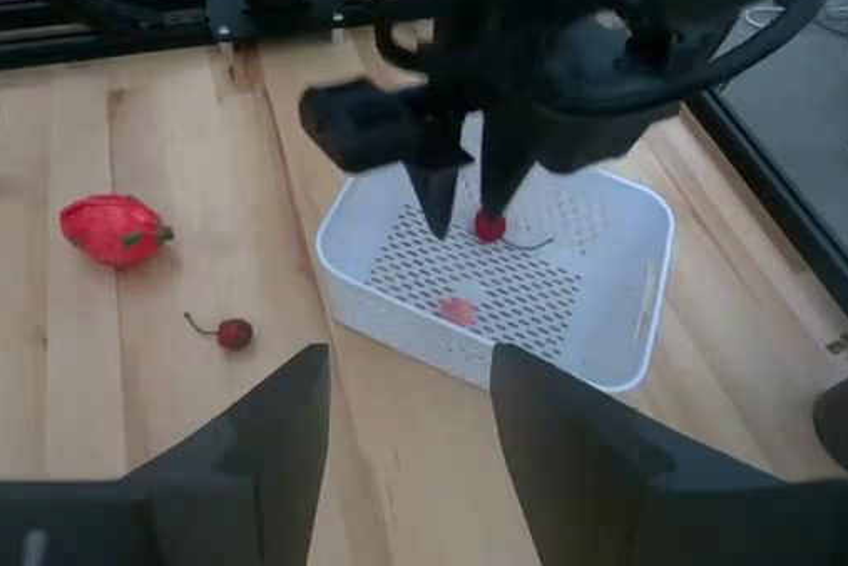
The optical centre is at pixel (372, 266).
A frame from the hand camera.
Operator: Give the red cherry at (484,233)'s coordinates in the camera frame, in mm, with axes x right, y down, z forward.
Robot: (88, -26, 406)
